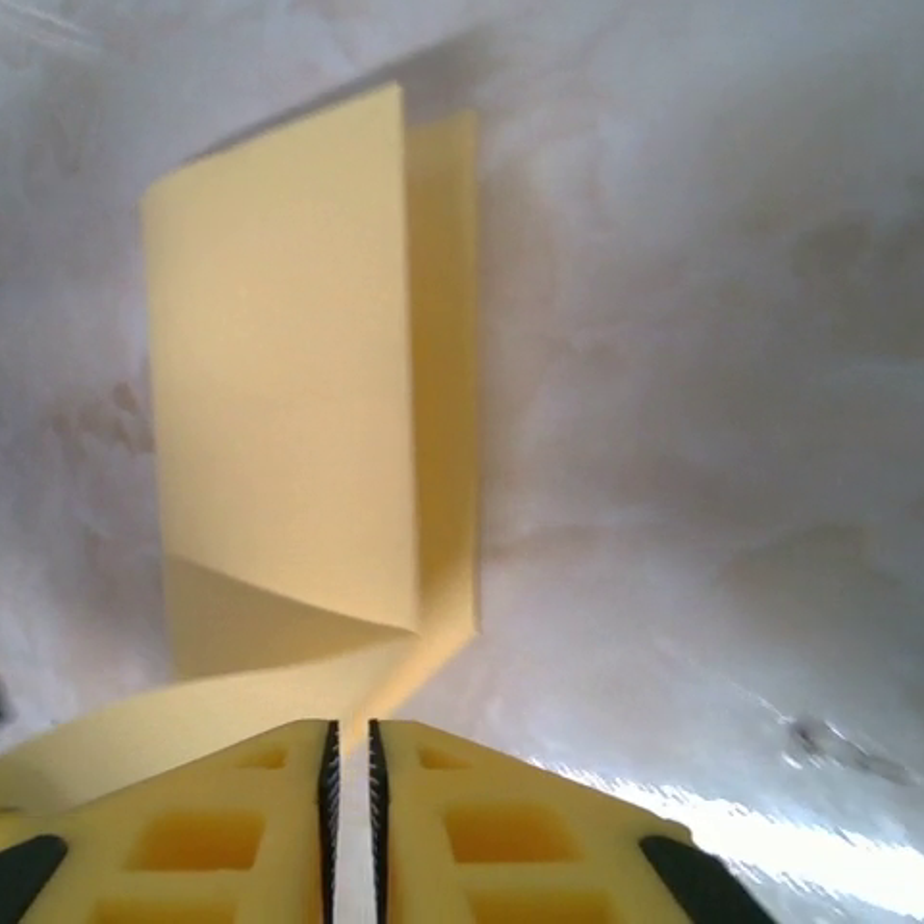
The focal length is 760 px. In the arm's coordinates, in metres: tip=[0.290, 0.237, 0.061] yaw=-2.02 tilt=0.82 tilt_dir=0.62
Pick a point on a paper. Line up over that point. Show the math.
Paper: at (308, 251)
Spot straight below the gripper: (554, 655)
Gap right in the picture: about -0.053 m
Gap up in the picture: about 0.074 m
Picture right, in the arm's axes = (cos(yaw), sin(yaw)) = (cos(-2.02), sin(-2.02)) = (-0.434, -0.901)
Picture up, in the arm's axes = (-sin(yaw), cos(yaw)) = (0.901, -0.434)
Move = gap right * picture right + gap up * picture up = -0.053 * (-0.434, -0.901) + 0.074 * (0.901, -0.434) = (0.090, 0.016) m
New position = tip + move = (0.290, 0.237) + (0.090, 0.016) = (0.380, 0.253) m
Distance to move = sqrt(0.090^2 + 0.016^2) = 0.091 m
Lined up before the move (within 0.02 m)? 0.091 >= 0.02, so no
